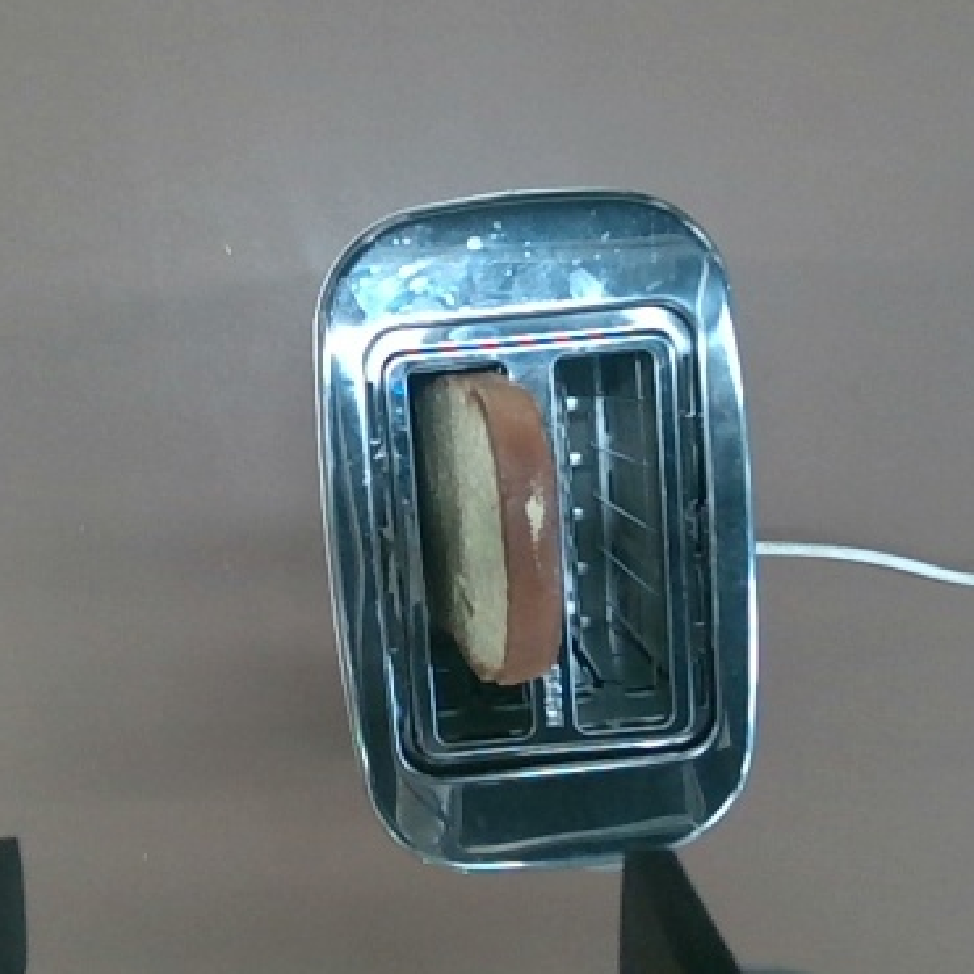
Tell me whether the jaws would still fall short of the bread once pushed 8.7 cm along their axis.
yes
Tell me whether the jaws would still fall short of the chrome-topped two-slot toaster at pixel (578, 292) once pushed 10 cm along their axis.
yes
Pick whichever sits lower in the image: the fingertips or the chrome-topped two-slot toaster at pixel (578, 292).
the fingertips
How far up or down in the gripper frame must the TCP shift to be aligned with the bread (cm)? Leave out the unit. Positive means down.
-5.6
